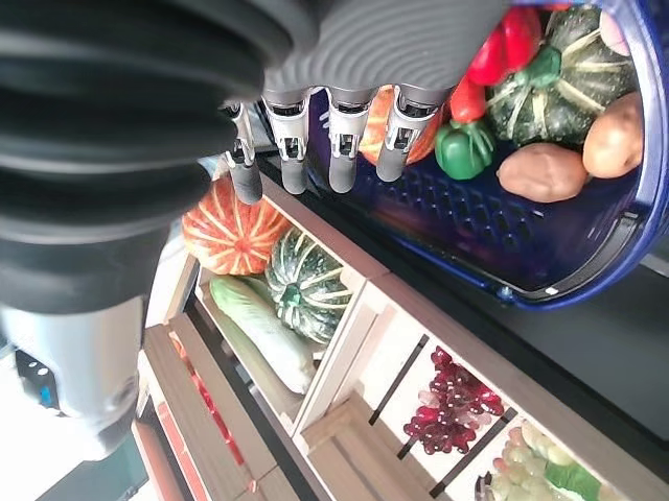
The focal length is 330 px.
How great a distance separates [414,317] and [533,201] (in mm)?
221

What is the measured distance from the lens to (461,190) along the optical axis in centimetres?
49.5

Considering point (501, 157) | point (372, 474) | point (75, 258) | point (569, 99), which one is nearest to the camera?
point (75, 258)

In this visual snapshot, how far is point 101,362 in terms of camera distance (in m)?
0.068

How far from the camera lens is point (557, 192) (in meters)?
0.404

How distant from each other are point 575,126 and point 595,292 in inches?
8.79

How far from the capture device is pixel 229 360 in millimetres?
785

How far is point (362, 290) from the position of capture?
467mm

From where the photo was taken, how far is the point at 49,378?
2.54 inches

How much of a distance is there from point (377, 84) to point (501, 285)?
358 mm

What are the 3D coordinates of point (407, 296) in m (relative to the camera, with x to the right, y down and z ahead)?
(0.116, 0.039, 0.435)

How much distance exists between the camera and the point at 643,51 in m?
0.171

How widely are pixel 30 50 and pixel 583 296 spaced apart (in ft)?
1.220

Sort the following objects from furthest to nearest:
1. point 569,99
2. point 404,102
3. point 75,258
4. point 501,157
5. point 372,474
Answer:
1. point 372,474
2. point 501,157
3. point 569,99
4. point 404,102
5. point 75,258

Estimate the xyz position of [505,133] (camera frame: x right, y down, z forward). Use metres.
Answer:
(0.253, -0.183, 0.451)

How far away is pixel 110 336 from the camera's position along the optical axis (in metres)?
0.067

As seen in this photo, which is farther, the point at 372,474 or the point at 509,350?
the point at 372,474

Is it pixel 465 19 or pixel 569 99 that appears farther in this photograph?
pixel 569 99

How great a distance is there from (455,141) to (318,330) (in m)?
0.358

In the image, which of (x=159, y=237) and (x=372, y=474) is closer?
(x=159, y=237)

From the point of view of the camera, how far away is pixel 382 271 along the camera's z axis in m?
0.467

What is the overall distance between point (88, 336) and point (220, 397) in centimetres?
72.1

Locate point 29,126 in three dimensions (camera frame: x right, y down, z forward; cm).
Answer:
(-3.7, -1.8, 4.2)
